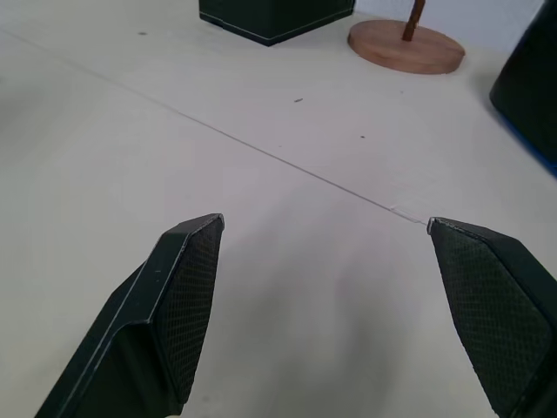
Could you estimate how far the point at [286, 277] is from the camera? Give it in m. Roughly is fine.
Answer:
0.17
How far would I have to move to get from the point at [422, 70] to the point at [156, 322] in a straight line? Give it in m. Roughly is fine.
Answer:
0.42
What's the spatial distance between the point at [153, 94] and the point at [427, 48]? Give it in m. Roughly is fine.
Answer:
0.32
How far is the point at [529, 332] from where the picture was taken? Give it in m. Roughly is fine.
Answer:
0.06
